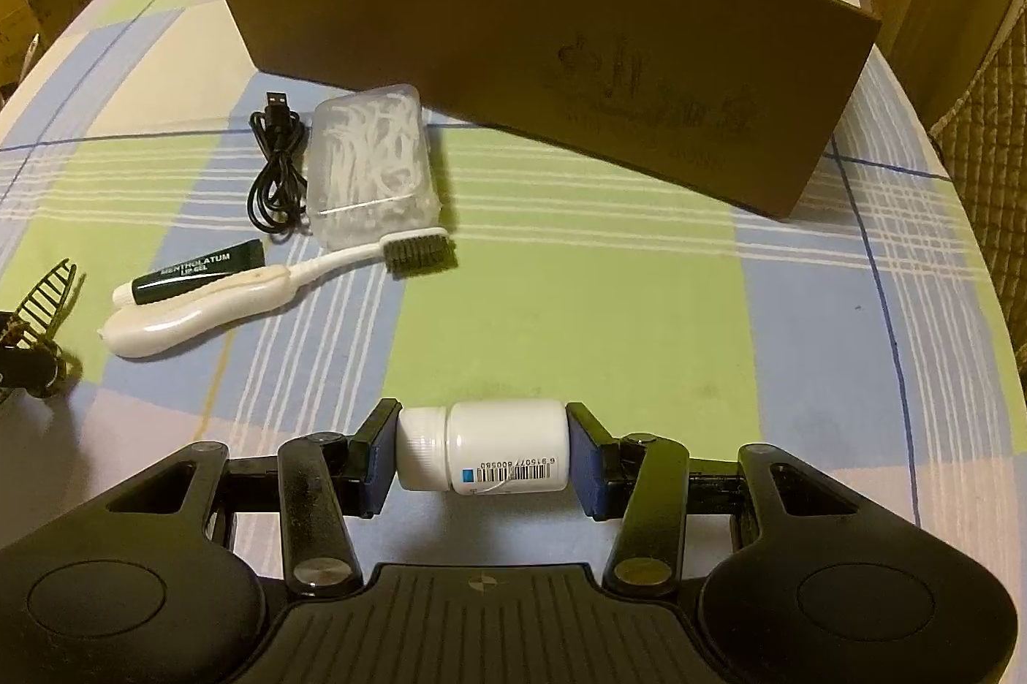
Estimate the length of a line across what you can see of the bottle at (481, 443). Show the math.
True size ≈ 2.2 cm
Opposite edges: (480, 401), (484, 493)
Apparent size = √((484 − 480)² + (493 − 401)²) = 92 px
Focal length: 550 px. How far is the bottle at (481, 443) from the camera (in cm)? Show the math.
Depth = focal length × true size / apparent size = 550 × 2.2 / 92 = 13.2 cm
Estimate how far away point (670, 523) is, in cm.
6.6
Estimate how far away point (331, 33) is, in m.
0.27
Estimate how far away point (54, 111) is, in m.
0.35
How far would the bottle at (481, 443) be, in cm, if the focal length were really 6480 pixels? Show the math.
Depth = focal length × true size / apparent size = 6480 × 2.2 / 92 = 155.0 cm
